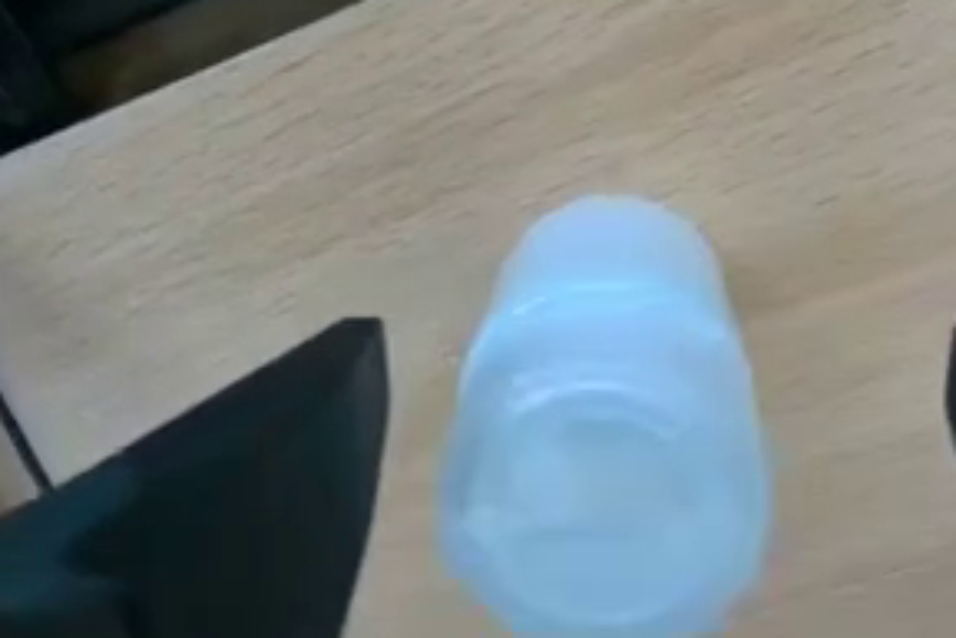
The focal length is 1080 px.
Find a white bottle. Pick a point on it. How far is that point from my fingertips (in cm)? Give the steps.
Where the fingertips would meet: pixel (674, 366), depth: about 11.0 cm
White bottle: pixel (607, 487), depth: about 9.5 cm
Forward = object depth - fingertip depth = 9.5 - 11.0 = -1.5 cm
Right of the fingertips: about -0.7 cm
Down from the fingertips: about 0.8 cm
Total distance = sqrt(forward^2 + right^2 + down^2) = sqrt((-1.5)^2 + (-0.7)^2 + 0.8^2) = 1.8 cm
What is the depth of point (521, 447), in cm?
9.5
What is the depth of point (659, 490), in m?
0.10
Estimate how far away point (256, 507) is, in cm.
7.3
